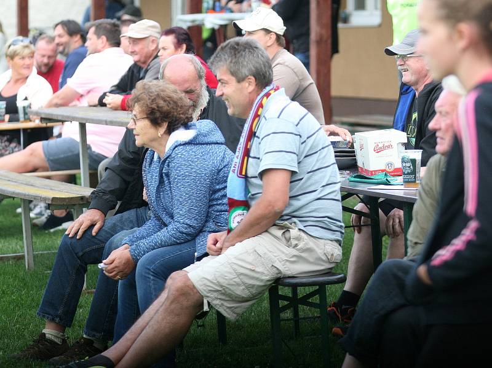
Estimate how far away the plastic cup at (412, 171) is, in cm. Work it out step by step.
Endpoints: (411, 149), (409, 187)
Actual size ~ 16.2 cm
Size in pixels = sqrt((411 - 409)**2 + (187 - 149)**2) = 38 px
Focal length ~ 1670 px
Depth = focal length * actual size / size in pixels = 1670 * 16.2 / 38 = 711.9 cm
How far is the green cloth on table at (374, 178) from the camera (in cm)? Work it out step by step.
Endpoints: (347, 178), (401, 178)
Actual size ~ 24.0 cm
Size in pixels = 401 - 347 = 54 px
Depth = focal length * actual size / size in pixels = 1670 * 24.0 / 54 = 742.2 cm
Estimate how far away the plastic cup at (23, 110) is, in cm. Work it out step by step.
Endpoints: (23, 99), (23, 121)
Actual size ~ 19.0 cm
Size in pixels = 121 - 99 = 22 px
Depth = focal length * actual size / size in pixels = 1670 * 19.0 / 22 = 1442.3 cm
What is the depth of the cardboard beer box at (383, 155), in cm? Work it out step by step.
Endpoints: (353, 142), (406, 142)
Actual size ~ 24.0 cm
Size in pixels = 406 - 353 = 53 px
Depth = focal length * actual size / size in pixels = 1670 * 24.0 / 53 = 756.2 cm
